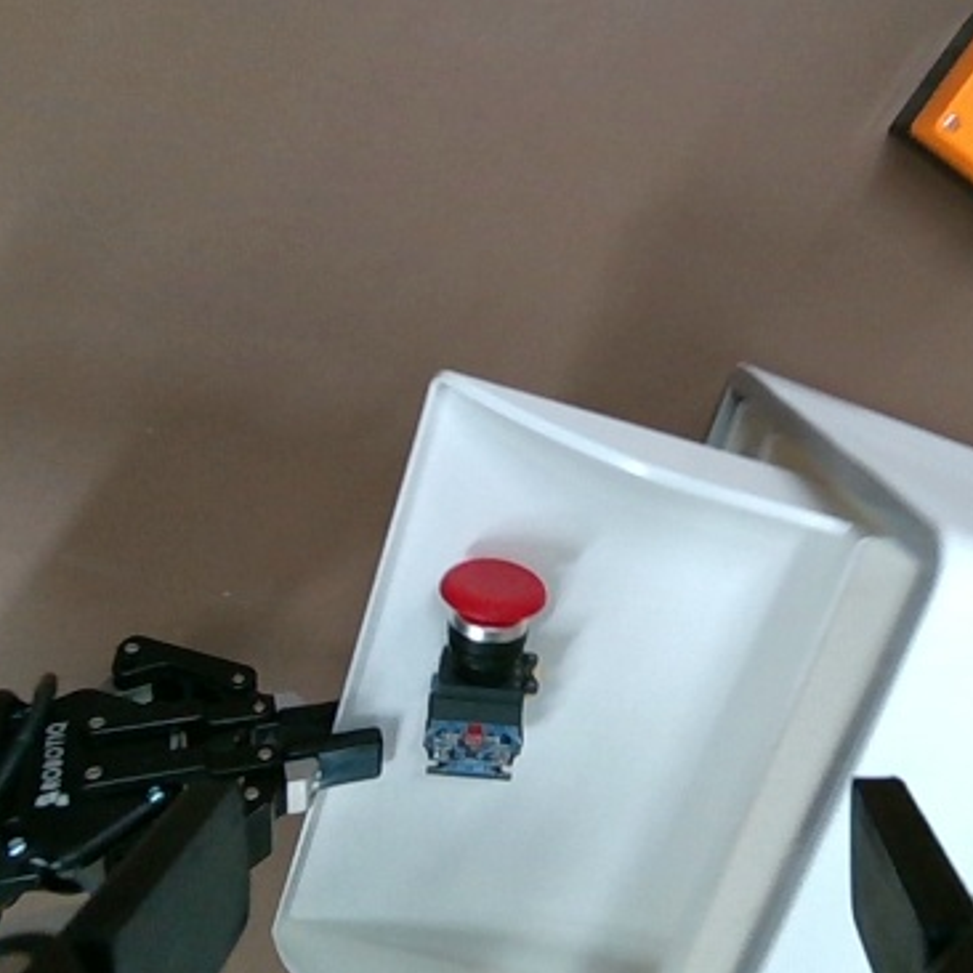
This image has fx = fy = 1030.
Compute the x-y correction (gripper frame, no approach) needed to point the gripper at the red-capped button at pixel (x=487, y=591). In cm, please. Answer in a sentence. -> The alignment correction needed for the red-capped button at pixel (x=487, y=591) in the gripper frame is 3.4 cm to the left and 2.6 cm down.
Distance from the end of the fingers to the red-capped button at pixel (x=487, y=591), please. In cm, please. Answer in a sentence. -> Measured at the fingertips, my distance to the red-capped button at pixel (x=487, y=591) is 21.6 cm.
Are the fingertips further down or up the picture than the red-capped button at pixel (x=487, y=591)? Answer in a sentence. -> In the picture, the fingertips appear further down.
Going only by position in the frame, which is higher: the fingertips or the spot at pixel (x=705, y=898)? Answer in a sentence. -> The fingertips are higher in the frame.
